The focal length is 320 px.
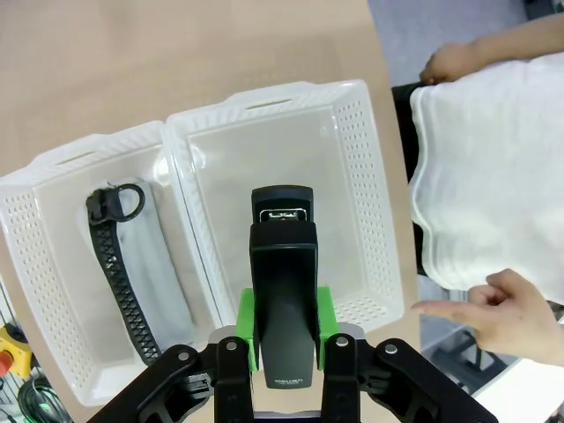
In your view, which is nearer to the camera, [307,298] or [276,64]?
[307,298]

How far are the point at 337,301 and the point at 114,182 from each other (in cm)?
32.1

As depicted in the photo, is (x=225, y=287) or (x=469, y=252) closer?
(x=225, y=287)

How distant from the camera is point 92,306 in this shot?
0.342 metres

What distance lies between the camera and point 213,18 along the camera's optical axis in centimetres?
33.2

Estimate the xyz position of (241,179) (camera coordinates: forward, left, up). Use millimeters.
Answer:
(369, 51, 45)

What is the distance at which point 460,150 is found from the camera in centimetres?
42.3

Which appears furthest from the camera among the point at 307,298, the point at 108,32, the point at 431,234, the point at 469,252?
the point at 431,234

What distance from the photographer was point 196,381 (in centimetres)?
9.0

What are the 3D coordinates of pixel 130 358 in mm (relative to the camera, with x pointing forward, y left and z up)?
(361, 205, -186)

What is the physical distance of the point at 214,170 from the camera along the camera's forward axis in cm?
36.0

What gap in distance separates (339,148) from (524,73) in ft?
0.931

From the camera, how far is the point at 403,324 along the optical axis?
0.461 m

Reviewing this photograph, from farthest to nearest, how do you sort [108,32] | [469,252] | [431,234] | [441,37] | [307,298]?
[441,37] > [431,234] > [469,252] > [108,32] > [307,298]

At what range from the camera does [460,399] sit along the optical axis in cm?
6.8

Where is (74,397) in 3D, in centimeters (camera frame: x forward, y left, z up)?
(35.4, 32.2, -27.4)

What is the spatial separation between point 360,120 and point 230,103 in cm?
14.6

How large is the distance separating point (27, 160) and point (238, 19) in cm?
31.5

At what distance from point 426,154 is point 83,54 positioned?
0.519 meters

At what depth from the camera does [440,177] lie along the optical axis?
1.520 ft

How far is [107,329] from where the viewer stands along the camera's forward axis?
1.149 ft

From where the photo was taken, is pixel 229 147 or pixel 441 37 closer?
pixel 229 147

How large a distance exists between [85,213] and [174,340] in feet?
0.609
